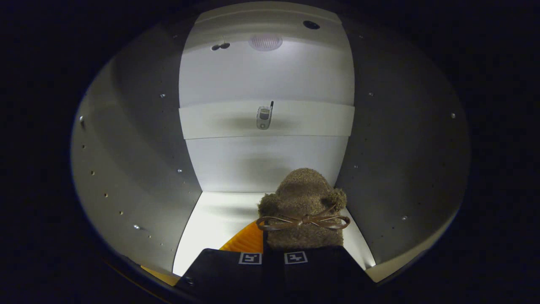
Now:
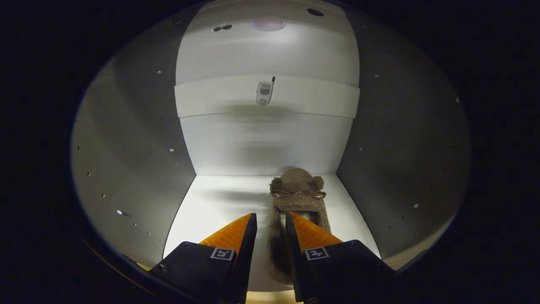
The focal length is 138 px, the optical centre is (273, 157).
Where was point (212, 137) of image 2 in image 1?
[217, 157]
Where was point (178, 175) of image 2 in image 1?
[186, 193]
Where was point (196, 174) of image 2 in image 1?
[202, 190]
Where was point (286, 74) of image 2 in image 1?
[284, 98]
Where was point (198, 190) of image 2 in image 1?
[205, 206]
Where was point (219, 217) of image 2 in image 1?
[225, 230]
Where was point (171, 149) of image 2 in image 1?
[179, 170]
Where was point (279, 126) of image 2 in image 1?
[278, 147]
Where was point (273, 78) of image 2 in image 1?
[272, 103]
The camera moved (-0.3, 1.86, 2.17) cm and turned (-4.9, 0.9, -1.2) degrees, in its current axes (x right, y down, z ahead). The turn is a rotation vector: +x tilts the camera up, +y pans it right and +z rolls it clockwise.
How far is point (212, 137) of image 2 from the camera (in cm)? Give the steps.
Same point in image 1: (217, 157)
Lens distortion: small
Corrected for the turn = (217, 157) rotated by (4.9, -0.9, 1.2) degrees = (214, 144)
Shift in y = 144 − 137 = 7 px, too small to triangulate
Estimated depth ≈ 23.9 cm
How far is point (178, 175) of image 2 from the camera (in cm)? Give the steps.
Same point in image 1: (186, 193)
Lens distortion: too large to triangulate
Estimated depth ≈ 21.5 cm
